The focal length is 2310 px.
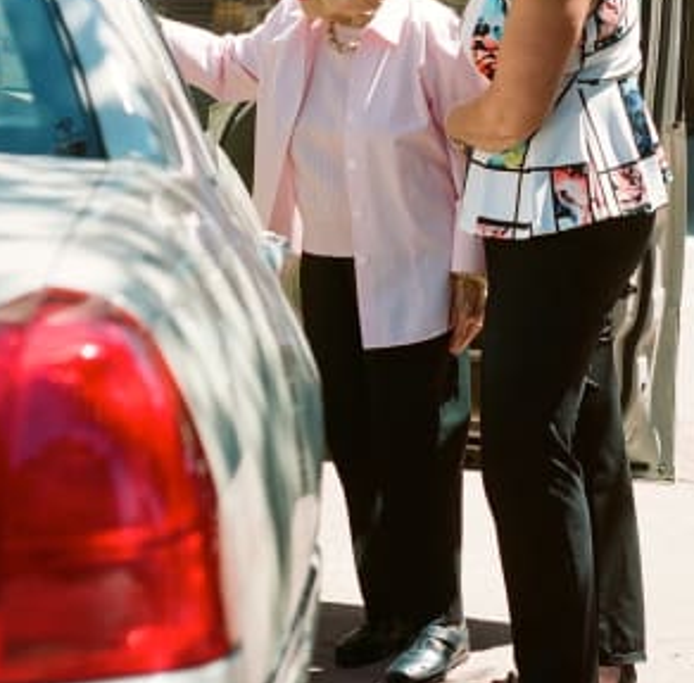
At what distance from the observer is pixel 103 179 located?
101 inches

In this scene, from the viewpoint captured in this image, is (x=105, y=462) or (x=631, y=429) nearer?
(x=105, y=462)

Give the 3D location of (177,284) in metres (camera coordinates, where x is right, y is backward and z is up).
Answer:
(-0.17, -2.26, 0.06)

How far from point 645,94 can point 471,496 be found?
2.68 m

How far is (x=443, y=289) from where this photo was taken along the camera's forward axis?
15.9ft

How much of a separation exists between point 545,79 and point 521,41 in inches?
3.2

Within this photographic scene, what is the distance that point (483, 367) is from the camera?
174 inches

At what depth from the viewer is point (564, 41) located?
164 inches

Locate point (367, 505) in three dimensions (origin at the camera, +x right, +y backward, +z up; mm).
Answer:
(46, -5200, -367)

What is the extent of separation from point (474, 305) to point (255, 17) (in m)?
8.59

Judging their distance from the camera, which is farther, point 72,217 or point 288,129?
point 288,129

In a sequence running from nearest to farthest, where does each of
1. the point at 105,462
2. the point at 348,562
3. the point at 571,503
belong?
the point at 105,462
the point at 571,503
the point at 348,562

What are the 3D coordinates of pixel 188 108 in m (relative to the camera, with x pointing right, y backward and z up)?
(-0.22, -3.25, 0.33)

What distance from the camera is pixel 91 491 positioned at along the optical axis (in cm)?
203

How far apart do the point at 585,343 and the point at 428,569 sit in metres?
0.91

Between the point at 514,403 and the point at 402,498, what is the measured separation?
0.71m

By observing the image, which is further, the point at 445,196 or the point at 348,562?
the point at 348,562

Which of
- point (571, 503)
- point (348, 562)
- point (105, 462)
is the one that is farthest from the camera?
point (348, 562)

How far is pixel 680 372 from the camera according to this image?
9.64 m

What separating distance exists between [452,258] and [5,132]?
207cm

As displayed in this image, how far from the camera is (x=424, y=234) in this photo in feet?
15.8

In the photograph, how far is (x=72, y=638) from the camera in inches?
79.7

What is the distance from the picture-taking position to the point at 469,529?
694 centimetres
